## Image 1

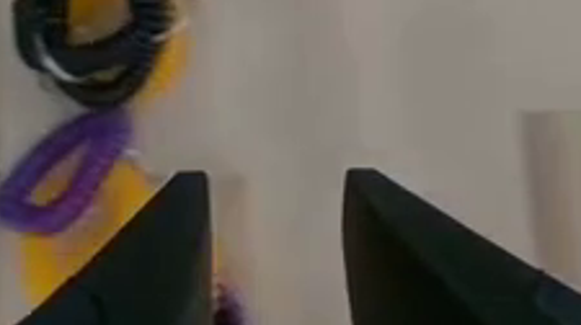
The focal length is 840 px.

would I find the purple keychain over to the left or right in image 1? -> Left.
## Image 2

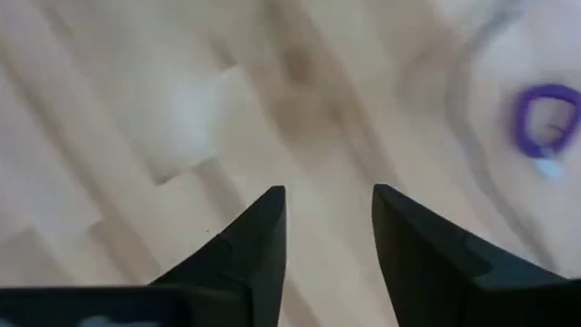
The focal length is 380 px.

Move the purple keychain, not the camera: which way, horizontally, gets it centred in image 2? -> Left.
